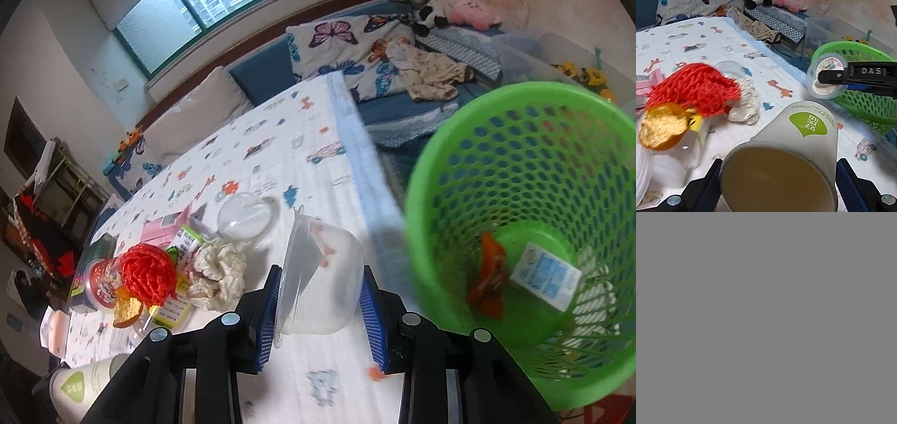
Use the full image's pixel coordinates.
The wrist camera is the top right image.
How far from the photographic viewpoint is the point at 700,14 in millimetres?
1046

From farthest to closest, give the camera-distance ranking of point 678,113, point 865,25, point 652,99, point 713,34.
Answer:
point 865,25 > point 713,34 > point 652,99 > point 678,113

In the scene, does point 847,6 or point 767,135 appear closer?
point 767,135

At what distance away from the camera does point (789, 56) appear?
1072mm

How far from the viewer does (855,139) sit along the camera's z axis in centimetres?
27.3

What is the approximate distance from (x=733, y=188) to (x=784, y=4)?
1.295 metres

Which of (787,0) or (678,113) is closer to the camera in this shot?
(678,113)

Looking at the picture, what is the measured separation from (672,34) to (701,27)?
0.092m

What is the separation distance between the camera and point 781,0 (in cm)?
116.5

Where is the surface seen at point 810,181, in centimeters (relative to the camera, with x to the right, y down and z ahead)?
(1.9, 3.3, 8.1)

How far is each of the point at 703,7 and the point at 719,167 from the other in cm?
119.4

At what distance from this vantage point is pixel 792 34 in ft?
3.528

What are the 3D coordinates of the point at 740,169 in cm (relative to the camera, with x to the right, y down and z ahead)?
(-1.3, 3.1, 9.1)

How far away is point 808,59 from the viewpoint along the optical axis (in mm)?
1009

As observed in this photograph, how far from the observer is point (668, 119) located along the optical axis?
0.561 feet

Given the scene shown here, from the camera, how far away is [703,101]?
18.3 centimetres

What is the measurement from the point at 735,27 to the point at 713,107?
1.310 feet

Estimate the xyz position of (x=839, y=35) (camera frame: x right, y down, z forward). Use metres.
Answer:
(0.432, -0.425, 1.067)

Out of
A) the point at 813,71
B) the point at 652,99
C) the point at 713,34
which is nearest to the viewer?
the point at 652,99

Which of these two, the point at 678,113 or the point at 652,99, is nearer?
the point at 678,113

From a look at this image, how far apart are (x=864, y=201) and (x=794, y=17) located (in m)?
1.194

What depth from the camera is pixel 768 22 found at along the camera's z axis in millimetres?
1195

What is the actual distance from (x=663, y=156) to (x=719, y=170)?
0.305ft
